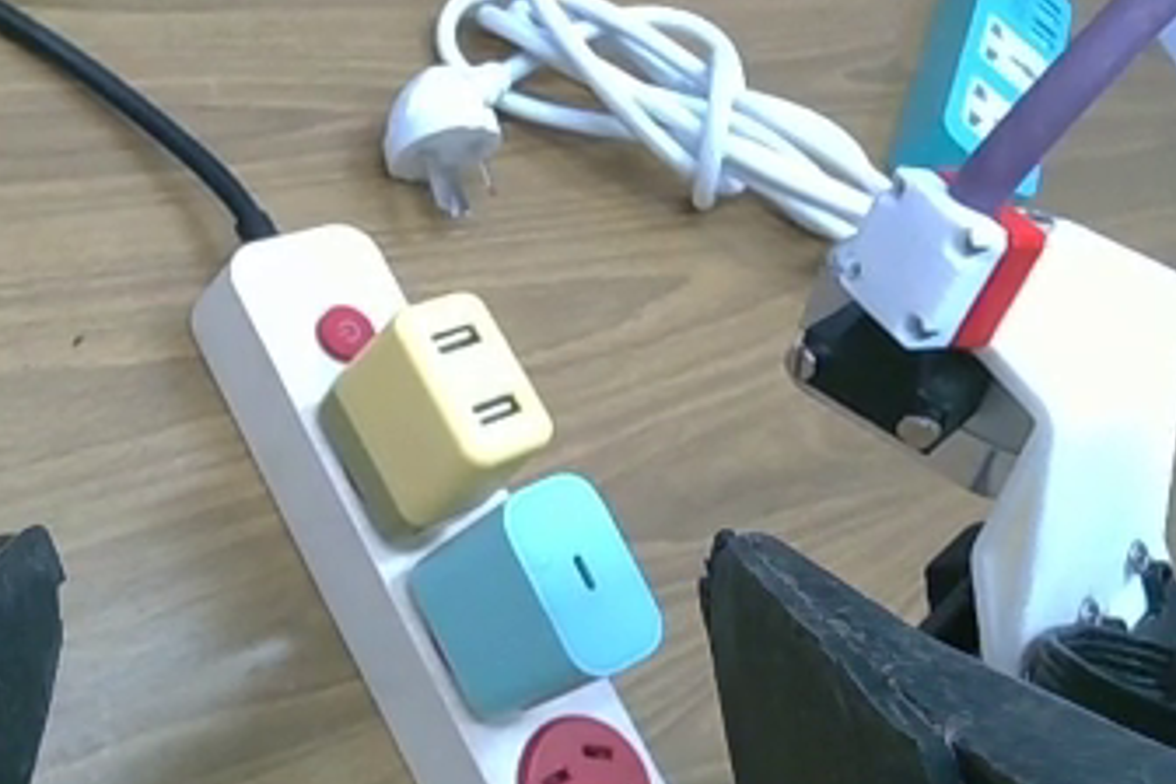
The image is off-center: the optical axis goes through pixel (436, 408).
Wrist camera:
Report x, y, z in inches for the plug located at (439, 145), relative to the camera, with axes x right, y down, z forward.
[0.0, -3.0, 15.7]

